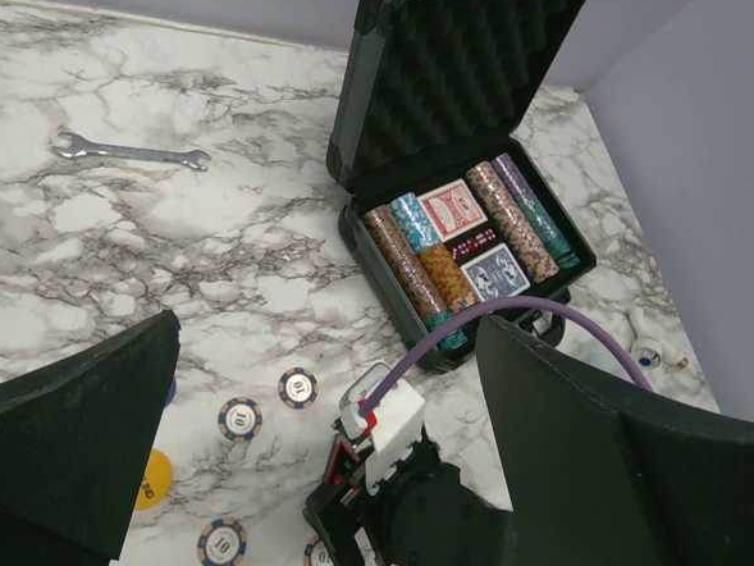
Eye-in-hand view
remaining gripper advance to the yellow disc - 0.047m.
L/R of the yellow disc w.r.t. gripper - Left.
